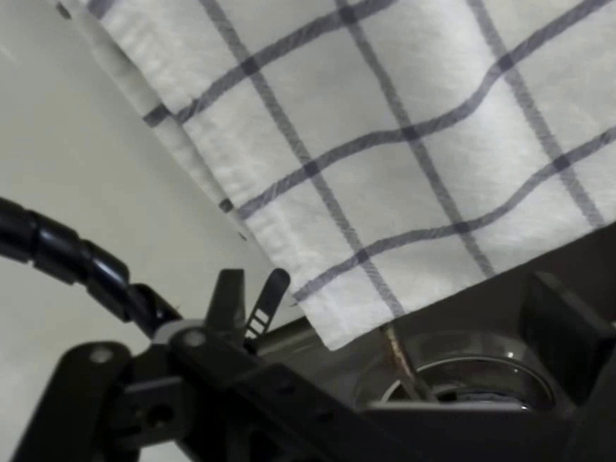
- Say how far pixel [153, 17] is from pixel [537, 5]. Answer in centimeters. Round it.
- Looks like 11 centimeters.
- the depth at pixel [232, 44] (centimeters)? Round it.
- Roughly 15 centimeters.
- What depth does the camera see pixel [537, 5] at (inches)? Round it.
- Depth: 6 inches.
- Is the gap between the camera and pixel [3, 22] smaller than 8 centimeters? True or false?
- false
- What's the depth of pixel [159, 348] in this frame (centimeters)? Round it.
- Close to 12 centimeters.
